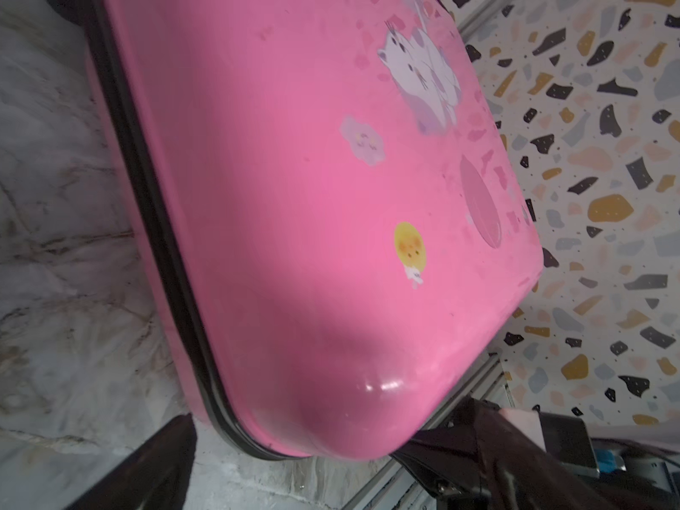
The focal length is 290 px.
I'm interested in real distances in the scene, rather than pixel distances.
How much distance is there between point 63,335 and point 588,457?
0.361 meters

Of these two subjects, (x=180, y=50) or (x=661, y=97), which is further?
(x=661, y=97)

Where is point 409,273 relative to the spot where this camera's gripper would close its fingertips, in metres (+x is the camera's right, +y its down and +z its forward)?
(0.031, -0.046, 0.033)

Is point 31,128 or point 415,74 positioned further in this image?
point 31,128

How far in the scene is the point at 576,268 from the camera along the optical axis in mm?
621

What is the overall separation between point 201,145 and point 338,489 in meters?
0.373

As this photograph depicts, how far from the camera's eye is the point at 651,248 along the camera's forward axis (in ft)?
1.812

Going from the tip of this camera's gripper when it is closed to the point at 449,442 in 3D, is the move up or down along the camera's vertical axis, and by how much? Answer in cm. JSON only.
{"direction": "down", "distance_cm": 9.3}

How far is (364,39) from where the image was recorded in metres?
0.163

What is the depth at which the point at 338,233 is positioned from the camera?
0.349 ft

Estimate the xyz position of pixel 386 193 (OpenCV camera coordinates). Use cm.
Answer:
(2.1, -2.6, 13.3)

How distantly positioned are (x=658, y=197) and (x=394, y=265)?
72.0 centimetres

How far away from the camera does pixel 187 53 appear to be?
10.5 centimetres

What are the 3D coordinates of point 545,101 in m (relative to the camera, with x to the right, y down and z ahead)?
(0.451, -0.315, 0.642)

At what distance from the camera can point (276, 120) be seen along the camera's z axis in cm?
10.3

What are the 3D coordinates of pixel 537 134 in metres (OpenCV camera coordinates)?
(0.444, -0.254, 0.655)

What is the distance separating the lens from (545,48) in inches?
25.10

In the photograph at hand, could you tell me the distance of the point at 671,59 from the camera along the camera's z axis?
0.521 m

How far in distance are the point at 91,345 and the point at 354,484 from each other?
316mm

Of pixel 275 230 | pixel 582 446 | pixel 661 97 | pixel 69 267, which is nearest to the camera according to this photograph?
pixel 275 230

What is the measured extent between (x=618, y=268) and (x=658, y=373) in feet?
0.659

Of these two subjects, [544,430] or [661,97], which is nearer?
[544,430]

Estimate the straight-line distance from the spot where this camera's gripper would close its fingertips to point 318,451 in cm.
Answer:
3.1

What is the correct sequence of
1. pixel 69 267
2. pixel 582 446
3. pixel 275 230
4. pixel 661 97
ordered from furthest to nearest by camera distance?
1. pixel 661 97
2. pixel 69 267
3. pixel 582 446
4. pixel 275 230

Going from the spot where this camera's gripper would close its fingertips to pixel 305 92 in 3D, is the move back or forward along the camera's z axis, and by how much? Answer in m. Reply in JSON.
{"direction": "forward", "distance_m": 0.023}

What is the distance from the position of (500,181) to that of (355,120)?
23.5cm

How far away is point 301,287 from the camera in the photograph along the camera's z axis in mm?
99
